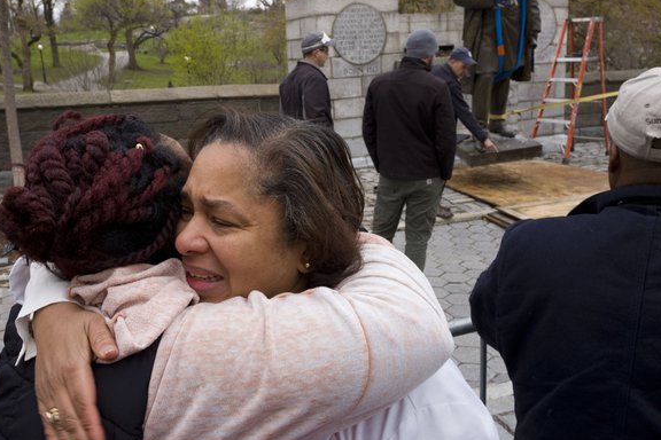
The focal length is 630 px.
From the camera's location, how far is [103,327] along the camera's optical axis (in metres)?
0.88

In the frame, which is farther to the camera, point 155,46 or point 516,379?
point 155,46

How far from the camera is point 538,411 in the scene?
4.94 ft

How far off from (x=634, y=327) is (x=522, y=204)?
5602 mm

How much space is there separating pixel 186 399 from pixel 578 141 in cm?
1127

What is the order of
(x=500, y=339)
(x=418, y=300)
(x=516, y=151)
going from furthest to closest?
(x=516, y=151)
(x=500, y=339)
(x=418, y=300)

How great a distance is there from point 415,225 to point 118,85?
895 inches

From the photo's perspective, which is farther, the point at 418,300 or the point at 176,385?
the point at 418,300

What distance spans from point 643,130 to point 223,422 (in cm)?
131

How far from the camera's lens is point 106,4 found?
31045mm

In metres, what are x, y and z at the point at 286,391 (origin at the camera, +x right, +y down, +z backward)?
(-0.05, 0.20, -0.76)

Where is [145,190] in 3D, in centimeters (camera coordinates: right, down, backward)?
(-28, -4, -93)

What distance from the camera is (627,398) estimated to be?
136cm

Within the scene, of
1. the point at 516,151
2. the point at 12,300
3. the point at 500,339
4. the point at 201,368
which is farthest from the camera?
the point at 516,151

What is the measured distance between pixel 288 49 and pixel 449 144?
535cm

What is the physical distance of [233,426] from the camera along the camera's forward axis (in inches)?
30.1

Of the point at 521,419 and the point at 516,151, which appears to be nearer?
the point at 521,419

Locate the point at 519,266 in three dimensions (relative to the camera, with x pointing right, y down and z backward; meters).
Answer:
(0.45, 0.11, -1.51)

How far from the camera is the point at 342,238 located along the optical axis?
1.06 m

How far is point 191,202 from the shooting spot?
102 centimetres

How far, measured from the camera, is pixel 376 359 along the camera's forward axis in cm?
82

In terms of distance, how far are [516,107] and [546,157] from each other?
1.27 meters

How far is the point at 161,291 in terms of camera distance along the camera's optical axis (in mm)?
879
